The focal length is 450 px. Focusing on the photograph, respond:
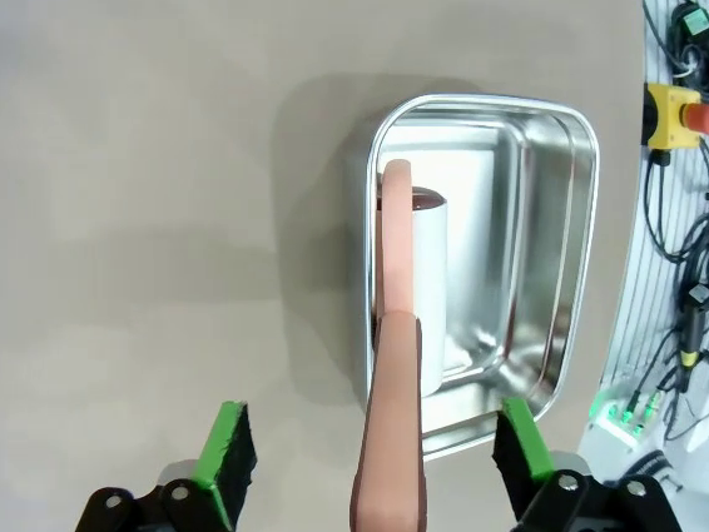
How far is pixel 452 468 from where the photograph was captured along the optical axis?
12.90 inches

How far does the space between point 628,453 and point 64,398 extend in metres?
0.664

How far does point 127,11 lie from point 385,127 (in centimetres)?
13.0

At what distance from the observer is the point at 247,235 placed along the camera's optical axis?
21.8cm

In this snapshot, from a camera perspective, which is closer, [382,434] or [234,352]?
[382,434]

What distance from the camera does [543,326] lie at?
25.9cm

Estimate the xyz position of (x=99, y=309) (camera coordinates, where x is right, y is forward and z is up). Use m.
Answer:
(-0.128, 0.203, -0.021)

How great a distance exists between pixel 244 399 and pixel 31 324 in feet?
0.413

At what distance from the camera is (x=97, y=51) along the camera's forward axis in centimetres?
16.6

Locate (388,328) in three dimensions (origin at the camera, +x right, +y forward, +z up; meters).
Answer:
(0.013, 0.173, -0.024)

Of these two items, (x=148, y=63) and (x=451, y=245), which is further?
(x=451, y=245)

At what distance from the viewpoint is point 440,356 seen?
226 millimetres

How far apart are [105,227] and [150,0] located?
107 millimetres

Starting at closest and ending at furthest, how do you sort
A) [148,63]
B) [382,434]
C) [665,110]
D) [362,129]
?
[382,434]
[148,63]
[362,129]
[665,110]

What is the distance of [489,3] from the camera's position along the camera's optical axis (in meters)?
0.218

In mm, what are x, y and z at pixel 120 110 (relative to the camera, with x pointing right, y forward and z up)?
(-105, 179, 71)

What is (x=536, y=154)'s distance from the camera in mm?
240

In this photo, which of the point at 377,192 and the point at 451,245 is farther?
the point at 451,245

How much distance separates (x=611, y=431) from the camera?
22.22 inches

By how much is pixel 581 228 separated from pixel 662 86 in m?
0.361

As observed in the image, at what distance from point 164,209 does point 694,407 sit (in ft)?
3.362

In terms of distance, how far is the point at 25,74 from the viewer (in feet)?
0.513

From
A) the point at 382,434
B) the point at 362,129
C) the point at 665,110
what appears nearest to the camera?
the point at 382,434
